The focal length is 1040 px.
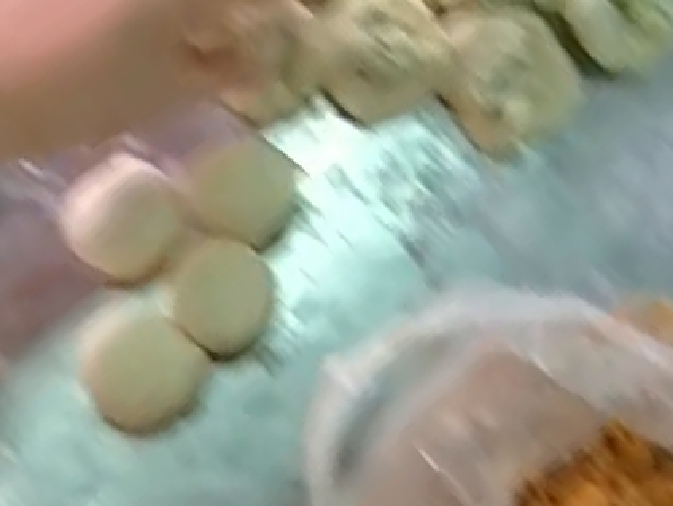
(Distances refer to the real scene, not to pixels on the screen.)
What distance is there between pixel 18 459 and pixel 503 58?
0.260 m

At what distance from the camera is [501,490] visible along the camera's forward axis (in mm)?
357

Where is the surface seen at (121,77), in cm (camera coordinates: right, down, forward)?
(-7.3, -6.0, 35.2)

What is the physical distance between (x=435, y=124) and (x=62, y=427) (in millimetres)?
205

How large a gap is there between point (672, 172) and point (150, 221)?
0.223 m

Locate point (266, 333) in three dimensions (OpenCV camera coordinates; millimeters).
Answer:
(-30, 34, 439)

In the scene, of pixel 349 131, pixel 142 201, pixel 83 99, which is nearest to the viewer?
pixel 83 99

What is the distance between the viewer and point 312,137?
18.22 inches

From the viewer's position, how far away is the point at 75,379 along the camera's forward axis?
0.417 m

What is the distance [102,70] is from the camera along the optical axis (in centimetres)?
34.6

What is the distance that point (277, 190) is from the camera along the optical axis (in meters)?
0.438

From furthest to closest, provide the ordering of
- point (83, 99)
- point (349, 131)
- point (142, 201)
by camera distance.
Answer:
point (349, 131) → point (142, 201) → point (83, 99)

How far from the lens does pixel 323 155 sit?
46.0 cm

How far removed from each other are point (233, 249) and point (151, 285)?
0.038 m

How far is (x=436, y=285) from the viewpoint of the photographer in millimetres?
444

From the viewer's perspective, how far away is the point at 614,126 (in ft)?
1.482

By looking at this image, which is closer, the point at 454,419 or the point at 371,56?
the point at 454,419

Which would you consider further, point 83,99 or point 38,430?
point 38,430

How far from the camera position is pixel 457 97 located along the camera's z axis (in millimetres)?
452

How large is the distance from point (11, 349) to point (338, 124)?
17.3 cm

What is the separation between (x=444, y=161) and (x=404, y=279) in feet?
0.182

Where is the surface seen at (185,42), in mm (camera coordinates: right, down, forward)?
(-53, -74, 363)
